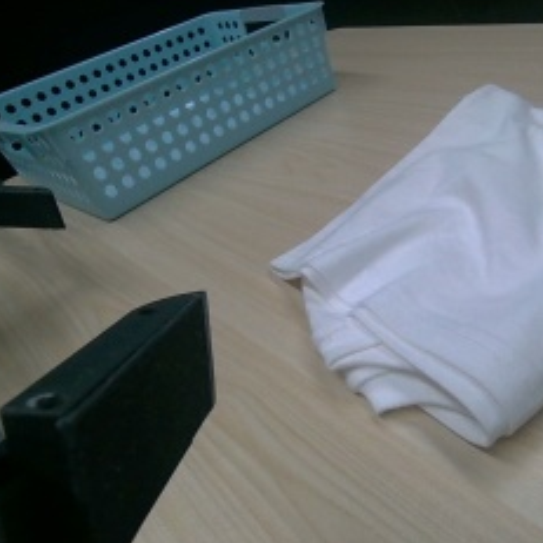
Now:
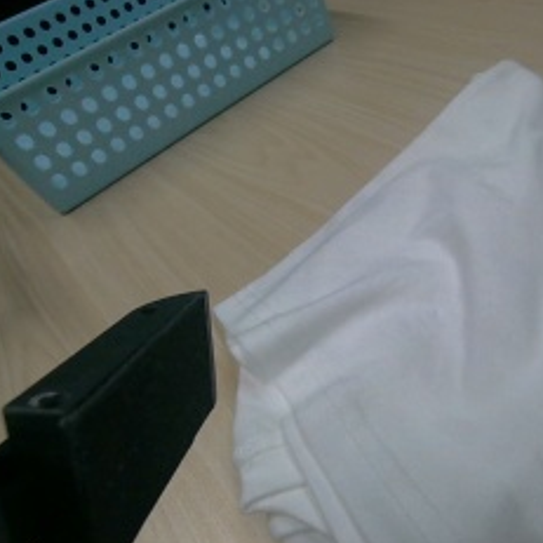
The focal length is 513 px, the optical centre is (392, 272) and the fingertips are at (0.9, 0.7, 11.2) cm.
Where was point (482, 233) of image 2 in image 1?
[489, 184]
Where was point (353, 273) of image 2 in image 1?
[392, 219]
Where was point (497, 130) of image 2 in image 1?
[489, 126]
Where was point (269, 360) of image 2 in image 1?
[333, 277]
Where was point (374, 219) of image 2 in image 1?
[401, 188]
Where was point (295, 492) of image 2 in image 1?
[369, 350]
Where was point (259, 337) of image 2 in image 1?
[325, 260]
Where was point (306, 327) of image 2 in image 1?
[361, 252]
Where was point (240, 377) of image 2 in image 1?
[306, 297]
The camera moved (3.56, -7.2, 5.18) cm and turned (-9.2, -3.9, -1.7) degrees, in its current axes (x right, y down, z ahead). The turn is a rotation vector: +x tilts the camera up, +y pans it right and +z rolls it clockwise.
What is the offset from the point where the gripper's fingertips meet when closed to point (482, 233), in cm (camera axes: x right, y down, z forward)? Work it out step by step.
In image 1: (489, 184)
Lens distortion: small
Corrected for the turn = (489, 184) rotated by (9.2, 3.9, 1.7) degrees = (535, 98)
Disparity in y = 98 - 233 = -135 px
Pixels from centre = 98 - 272 = -174 px
Depth = (focal length * move down - pixels from centre * move ahead) / disparity = (513 * (-7.2) - (-174) * 5.18) / (-135) = (-3693.6 - (-901.32)) / (-135) = -2792.28 / (-135) = 20.7 cm
Right of the camera = (x - centre x) * depth / focal length = (482 - 392) * 20.7 / 513 = 3.6 cm
Down from the camera = (y - centre y) * depth / focal length = (233 - 272) * 20.7 / 513 = -1.6 cm
Offset = (right, down, depth) - fingertips = (3.6, -1.6, 20.7) - (0.9, 0.7, 11.2) = (2.7, -2.3, 9.5) cm
Between the fingers? no
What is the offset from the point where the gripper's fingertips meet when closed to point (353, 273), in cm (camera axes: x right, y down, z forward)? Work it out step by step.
In image 1: (392, 219)
Lens distortion: small
Corrected for the turn = (392, 219) rotated by (9.2, 3.9, 1.7) degrees = (430, 134)
Disparity in y = 134 - 273 = -139 px
Pixels from centre = 134 - 272 = -138 px
Depth = (focal length * move down - pixels from centre * move ahead) / disparity = (513 * (-7.2) - (-138) * 5.18) / (-139) = (-3693.6 - (-714.84)) / (-139) = -2978.76 / (-139) = 21.4 cm
Right of the camera = (x - centre x) * depth / focal length = (353 - 392) * 21.4 / 513 = -1.6 cm
Down from the camera = (y - centre y) * depth / focal length = (273 - 272) * 21.4 / 513 = 0.0 cm
Offset = (right, down, depth) - fingertips = (-1.6, 0.0, 21.4) - (0.9, 0.7, 11.2) = (-2.5, -0.7, 10.2) cm
Between the fingers? no
